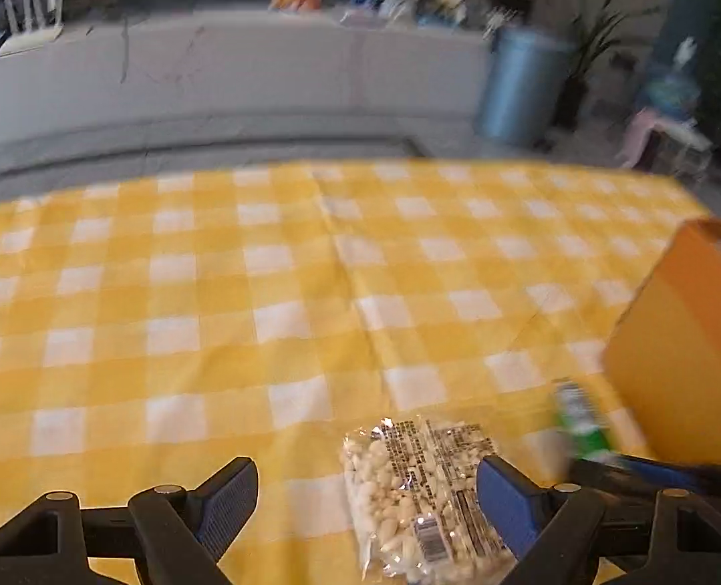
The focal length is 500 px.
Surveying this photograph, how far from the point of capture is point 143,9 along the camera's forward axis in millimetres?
1331

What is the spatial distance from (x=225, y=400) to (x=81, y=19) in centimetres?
163.3

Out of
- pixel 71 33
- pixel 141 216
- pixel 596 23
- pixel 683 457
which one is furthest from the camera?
pixel 596 23

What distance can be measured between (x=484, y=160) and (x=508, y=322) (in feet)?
4.152

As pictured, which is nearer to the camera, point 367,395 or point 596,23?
point 367,395

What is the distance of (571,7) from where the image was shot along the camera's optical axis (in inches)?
67.81

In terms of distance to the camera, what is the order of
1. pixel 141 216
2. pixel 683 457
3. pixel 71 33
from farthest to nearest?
pixel 71 33 > pixel 141 216 > pixel 683 457

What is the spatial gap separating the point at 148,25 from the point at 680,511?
1.562 metres

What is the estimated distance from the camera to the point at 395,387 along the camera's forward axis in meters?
0.262

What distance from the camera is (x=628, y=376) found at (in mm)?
284

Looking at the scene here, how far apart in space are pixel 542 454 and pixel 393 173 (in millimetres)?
280

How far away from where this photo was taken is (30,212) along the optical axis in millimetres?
336

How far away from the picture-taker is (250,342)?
0.270 m

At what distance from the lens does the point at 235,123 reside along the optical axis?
55.65 inches

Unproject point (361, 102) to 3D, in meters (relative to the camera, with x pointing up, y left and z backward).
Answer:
(0.630, -0.003, -1.568)

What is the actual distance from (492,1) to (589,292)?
1.763 meters

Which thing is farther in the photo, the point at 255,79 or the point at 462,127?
the point at 462,127

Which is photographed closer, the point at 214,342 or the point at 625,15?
the point at 214,342

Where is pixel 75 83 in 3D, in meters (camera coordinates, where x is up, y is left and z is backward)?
(0.643, 0.834, -1.212)

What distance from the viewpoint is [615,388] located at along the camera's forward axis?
0.945 feet

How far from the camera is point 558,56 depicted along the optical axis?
1389mm

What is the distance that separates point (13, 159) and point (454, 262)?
1.415 metres

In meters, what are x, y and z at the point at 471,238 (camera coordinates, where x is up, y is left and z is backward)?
(0.042, -0.085, -0.378)
